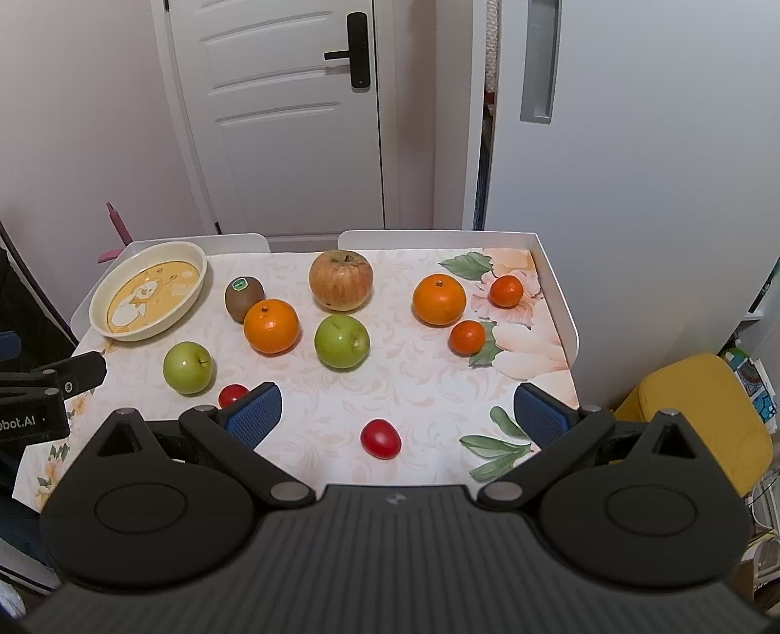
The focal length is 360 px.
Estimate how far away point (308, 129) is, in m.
1.198
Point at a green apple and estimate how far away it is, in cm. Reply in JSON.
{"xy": [342, 342], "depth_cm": 33.7}
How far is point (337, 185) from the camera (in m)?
1.359
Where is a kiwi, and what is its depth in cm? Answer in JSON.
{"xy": [244, 291], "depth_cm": 40.2}
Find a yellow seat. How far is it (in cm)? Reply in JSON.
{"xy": [700, 386], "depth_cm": 64.4}
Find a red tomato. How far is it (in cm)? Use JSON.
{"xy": [380, 439], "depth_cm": 28.4}
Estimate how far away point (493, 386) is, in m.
0.339
